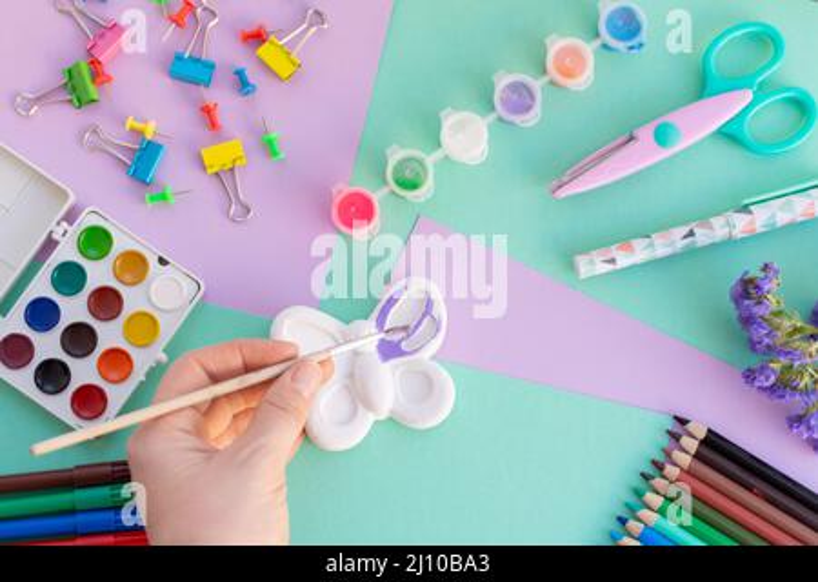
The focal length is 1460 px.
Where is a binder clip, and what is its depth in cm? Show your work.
Position in the image: (71, 88)
Edges: (15, 110), (93, 80)
Size in pixels = √((93 − 15)² + (110 − 80)²) = 84 px
True size ≈ 4.2 cm
Depth = focal length × true size / size in pixels = 1460 × 4.2 / 84 = 73.0 cm
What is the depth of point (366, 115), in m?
0.751
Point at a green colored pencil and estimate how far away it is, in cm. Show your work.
Position in the image: (709, 515)
Edges: (640, 473), (768, 544)
Size in pixels = √((768 − 640)² + (544 − 473)²) = 146 px
True size ≈ 7.1 cm
Depth = focal length × true size / size in pixels = 1460 × 7.1 / 146 = 71.0 cm
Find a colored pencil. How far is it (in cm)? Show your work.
Position in the image: (726, 504)
Edges: (651, 461), (802, 544)
Size in pixels = √((802 − 651)² + (544 − 461)²) = 172 px
True size ≈ 8.4 cm
Depth = focal length × true size / size in pixels = 1460 × 8.4 / 172 = 71.3 cm
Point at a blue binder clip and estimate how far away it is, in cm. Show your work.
Position in the image: (139, 159)
Edges: (84, 135), (159, 164)
Size in pixels = √((159 − 84)² + (164 − 135)²) = 80 px
True size ≈ 4.0 cm
Depth = focal length × true size / size in pixels = 1460 × 4.0 / 80 = 73.0 cm
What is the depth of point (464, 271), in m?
0.742
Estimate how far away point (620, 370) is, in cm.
74.0
